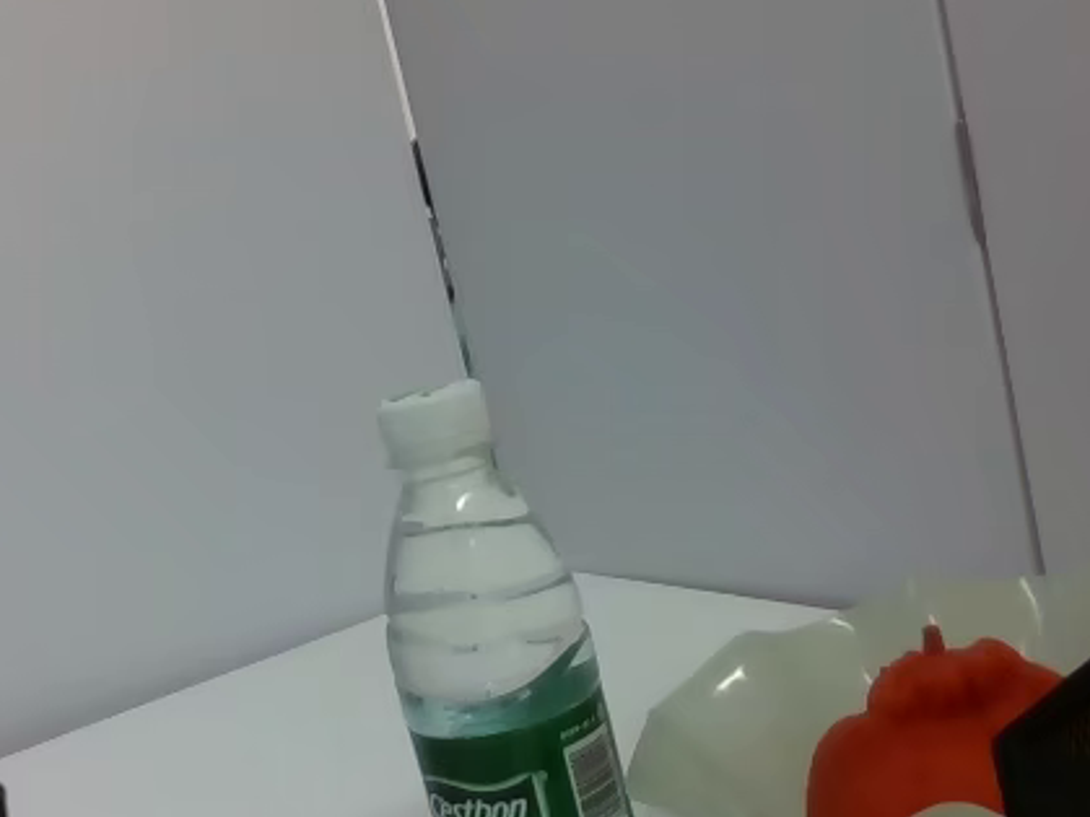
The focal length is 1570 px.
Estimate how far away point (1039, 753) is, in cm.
28.7
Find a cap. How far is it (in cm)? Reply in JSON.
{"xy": [429, 426], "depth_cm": 43.8}
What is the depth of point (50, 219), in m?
0.874
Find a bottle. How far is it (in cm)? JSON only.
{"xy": [491, 641], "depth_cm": 44.3}
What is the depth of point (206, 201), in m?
0.908
